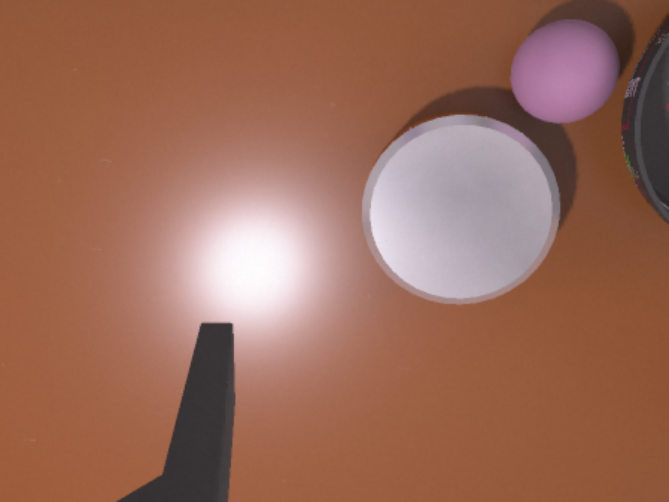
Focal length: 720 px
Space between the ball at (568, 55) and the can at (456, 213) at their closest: 0.009 metres
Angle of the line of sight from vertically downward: 14 deg
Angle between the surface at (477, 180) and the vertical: 90 deg
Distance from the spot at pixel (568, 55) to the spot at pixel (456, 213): 0.077 metres
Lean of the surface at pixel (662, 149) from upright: 90 deg
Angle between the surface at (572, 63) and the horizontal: 9 deg
